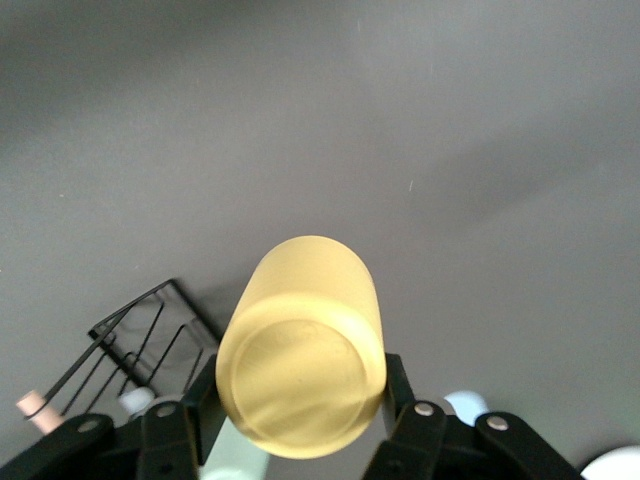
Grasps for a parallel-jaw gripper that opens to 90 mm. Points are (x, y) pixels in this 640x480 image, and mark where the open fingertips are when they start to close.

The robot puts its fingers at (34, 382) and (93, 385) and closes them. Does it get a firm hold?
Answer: Yes

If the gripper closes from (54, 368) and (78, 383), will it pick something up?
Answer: Yes

